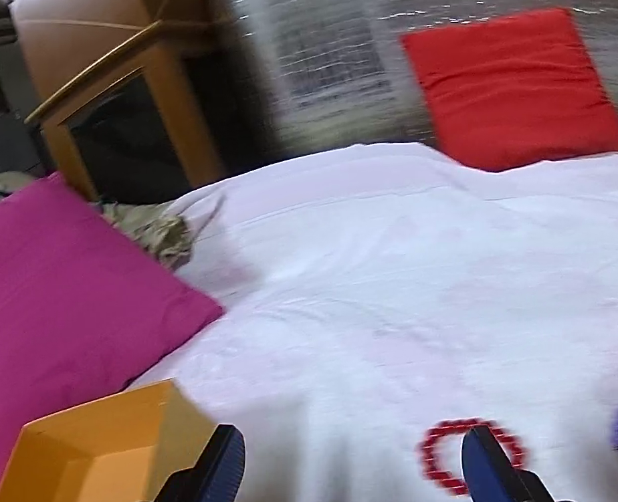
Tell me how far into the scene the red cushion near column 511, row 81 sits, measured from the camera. About 27.7 in.
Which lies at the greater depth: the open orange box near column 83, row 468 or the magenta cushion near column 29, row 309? The magenta cushion is further away.
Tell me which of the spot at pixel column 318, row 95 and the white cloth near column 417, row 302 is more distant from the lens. That would be the spot at pixel column 318, row 95.
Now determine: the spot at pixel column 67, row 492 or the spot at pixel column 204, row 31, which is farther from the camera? It would be the spot at pixel column 204, row 31.
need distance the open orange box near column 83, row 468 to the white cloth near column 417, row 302 It comes to 13.6 in.
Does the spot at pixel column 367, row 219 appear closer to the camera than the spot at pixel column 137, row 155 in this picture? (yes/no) Yes
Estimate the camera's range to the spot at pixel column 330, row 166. It's 24.7 in away.
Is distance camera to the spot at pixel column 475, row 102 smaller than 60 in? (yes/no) Yes
